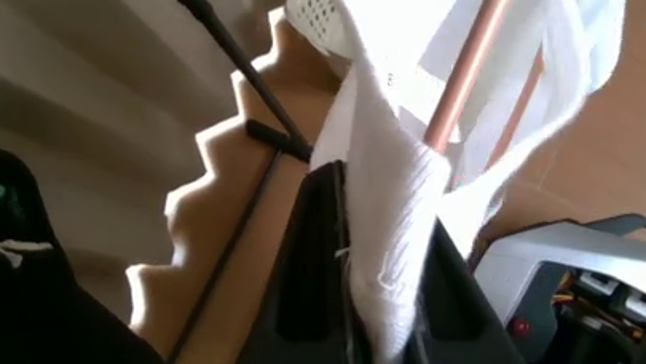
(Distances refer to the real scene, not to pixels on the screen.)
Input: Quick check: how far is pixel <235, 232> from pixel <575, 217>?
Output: 0.86 m.
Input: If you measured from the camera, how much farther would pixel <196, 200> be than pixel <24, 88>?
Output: 0.69 m.
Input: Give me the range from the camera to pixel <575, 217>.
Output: 1.22 m.
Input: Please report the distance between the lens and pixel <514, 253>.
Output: 1.00 m.
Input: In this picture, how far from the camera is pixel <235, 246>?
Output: 1.39 m.
